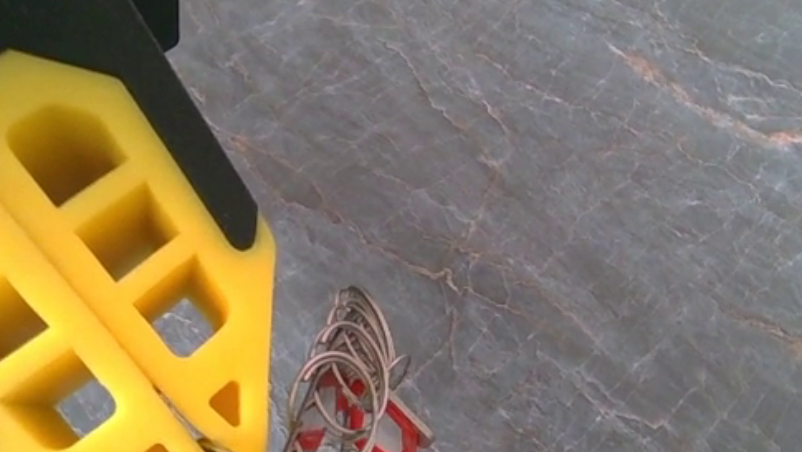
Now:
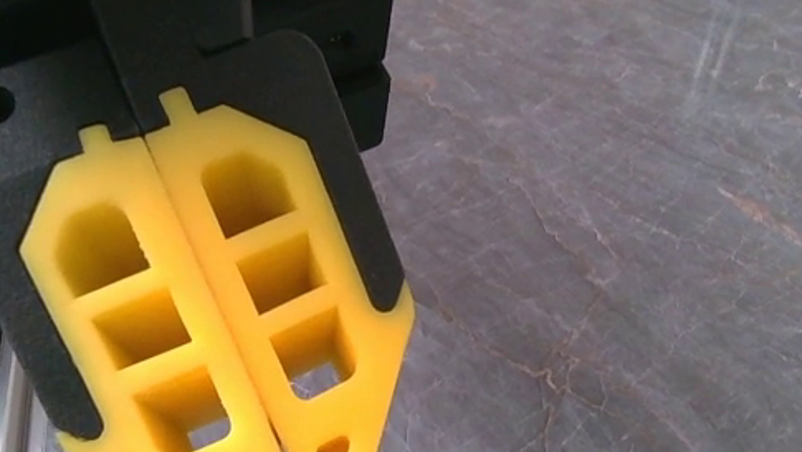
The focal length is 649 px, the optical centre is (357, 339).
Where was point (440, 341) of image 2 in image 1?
[330, 248]
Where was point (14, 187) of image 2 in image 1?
out of view
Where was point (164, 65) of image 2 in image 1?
moved
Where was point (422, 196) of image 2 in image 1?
[290, 70]
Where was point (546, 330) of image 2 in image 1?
[442, 224]
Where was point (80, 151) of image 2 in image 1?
moved
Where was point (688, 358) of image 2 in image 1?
[588, 243]
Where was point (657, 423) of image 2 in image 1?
[561, 317]
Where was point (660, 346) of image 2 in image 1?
[559, 232]
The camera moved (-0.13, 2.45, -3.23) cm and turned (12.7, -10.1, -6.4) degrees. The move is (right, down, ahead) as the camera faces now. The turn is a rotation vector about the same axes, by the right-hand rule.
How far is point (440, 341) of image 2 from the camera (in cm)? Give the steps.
Match in image 1: (330, 248)
Lens distortion: small
With the camera's turn undone = (330, 248) rotated by (-12.7, 10.1, 6.4) degrees = (447, 396)
Shift in y = 396 - 341 = 55 px
Pixels from centre = 396 - 339 = 57 px
Depth = (focal length * move down - pixels from centre * move ahead) / shift = (649 * 2.45 - 57 * (-3.23)) / 55 = (1590.05 - (-184.11)) / 55 = 1774.16 / 55 = 32.3 cm
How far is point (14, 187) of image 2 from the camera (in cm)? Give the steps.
Match in image 1: out of view, so can't triangulate
Estimated depth ≈ 8.3 cm
